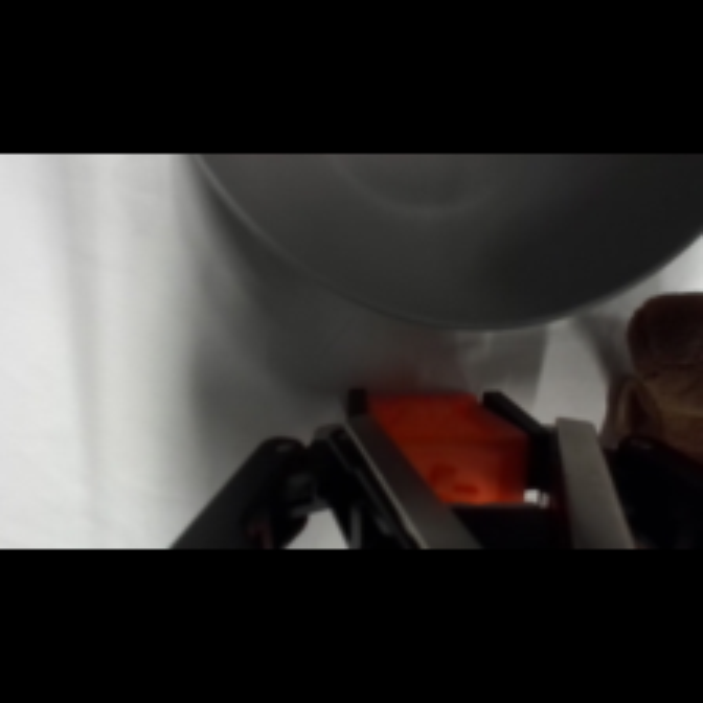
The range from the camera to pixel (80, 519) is 166 millimeters.
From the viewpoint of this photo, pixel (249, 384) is 162 millimeters away.
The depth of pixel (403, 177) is 150 millimeters.
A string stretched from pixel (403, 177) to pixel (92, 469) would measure 177 millimeters.
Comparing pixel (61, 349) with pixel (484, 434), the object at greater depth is pixel (61, 349).
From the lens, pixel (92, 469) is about 162 millimeters away.
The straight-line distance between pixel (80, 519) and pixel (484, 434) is 174 millimeters.
